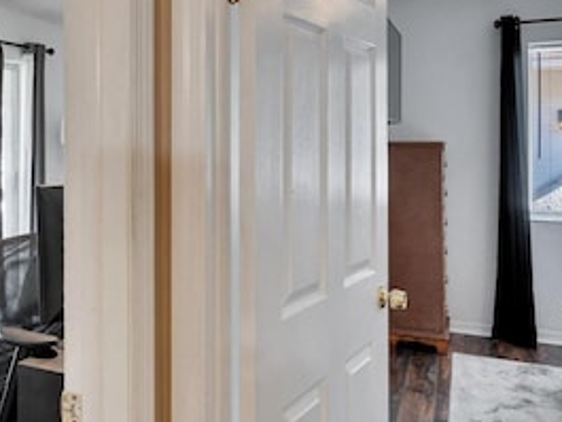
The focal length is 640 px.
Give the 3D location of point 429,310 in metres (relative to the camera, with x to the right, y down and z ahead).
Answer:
(0.91, 0.61, 4.43)

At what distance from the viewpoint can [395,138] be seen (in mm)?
4995

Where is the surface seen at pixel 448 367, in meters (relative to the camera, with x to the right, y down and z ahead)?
(0.95, 0.90, 4.16)

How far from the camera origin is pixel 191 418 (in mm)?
1064

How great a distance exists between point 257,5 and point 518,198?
3.87 meters

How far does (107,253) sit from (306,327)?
53 cm

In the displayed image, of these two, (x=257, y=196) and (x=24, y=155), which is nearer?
(x=257, y=196)

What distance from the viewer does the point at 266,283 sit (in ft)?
3.90

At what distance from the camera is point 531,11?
459 cm

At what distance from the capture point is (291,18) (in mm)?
1237

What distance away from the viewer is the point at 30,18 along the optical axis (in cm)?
486

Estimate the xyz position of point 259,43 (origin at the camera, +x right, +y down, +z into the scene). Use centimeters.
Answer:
(-4, -30, 111)

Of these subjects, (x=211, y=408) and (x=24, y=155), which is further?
(x=24, y=155)

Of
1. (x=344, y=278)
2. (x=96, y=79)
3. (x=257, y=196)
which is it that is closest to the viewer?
(x=96, y=79)

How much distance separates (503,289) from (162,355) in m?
4.03

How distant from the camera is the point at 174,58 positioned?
3.25 ft

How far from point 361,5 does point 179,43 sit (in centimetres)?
76

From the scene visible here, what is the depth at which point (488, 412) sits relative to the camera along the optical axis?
353 cm

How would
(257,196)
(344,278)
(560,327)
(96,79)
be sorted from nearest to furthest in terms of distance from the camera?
(96,79)
(257,196)
(344,278)
(560,327)

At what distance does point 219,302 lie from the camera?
107 cm

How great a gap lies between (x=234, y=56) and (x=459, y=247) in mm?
4093

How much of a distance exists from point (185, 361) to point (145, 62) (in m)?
0.48

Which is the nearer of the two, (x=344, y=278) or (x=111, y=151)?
(x=111, y=151)
